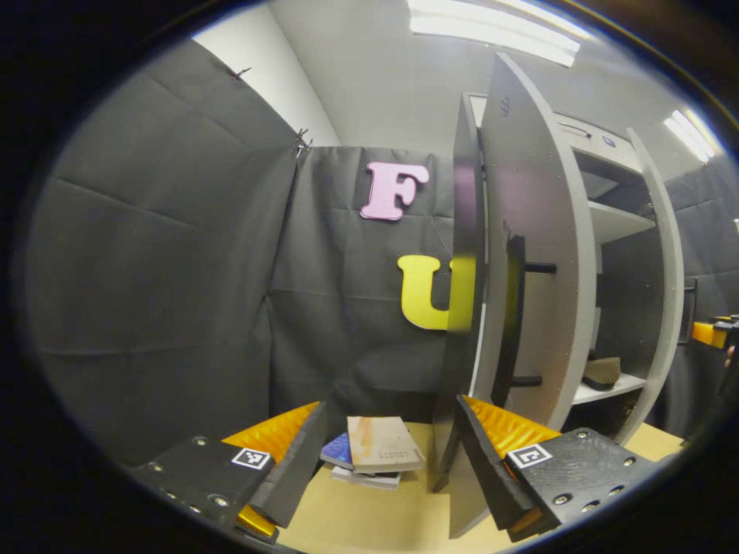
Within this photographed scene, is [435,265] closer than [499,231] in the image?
No

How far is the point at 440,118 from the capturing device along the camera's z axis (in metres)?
2.108

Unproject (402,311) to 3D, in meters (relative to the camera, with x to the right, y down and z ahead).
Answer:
(0.136, 0.163, 1.011)

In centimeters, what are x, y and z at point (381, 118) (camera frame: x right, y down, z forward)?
(10.7, -209.2, 230.9)

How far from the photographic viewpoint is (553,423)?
0.366 feet

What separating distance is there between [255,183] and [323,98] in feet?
6.999

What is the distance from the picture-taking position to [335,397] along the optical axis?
36.16 inches

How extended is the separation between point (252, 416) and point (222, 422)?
0.157m

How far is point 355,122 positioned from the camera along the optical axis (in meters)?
2.448

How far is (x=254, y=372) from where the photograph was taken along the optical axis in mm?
832

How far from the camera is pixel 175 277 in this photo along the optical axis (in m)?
0.571

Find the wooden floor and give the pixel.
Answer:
[367,515]

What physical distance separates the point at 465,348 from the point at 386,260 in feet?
2.314

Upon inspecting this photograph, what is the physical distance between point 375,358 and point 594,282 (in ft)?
3.084

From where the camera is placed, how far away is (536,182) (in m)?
0.182

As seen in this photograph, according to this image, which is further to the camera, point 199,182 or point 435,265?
point 435,265

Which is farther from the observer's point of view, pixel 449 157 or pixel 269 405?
pixel 449 157

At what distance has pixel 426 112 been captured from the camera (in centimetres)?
205.9
